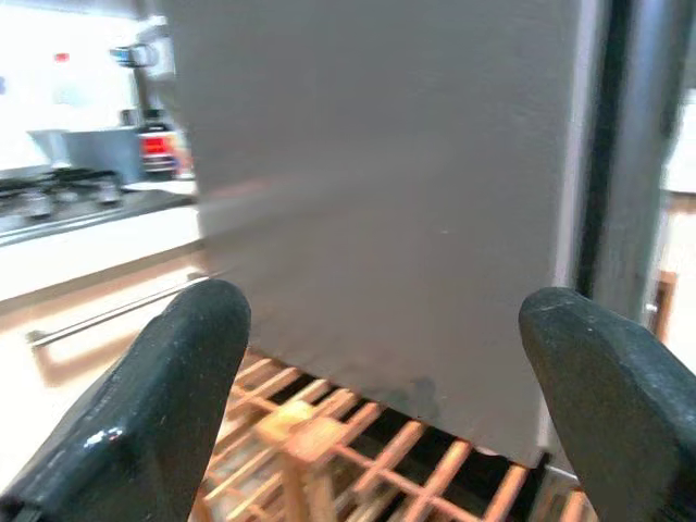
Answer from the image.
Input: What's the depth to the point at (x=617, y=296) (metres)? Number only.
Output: 0.281
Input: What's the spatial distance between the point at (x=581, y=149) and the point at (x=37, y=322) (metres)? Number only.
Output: 0.510
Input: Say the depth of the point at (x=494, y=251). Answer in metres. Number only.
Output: 0.305
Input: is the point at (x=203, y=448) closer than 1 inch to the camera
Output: No
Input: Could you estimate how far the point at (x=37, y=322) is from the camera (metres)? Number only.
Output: 0.451
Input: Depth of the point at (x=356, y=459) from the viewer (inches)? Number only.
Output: 15.4
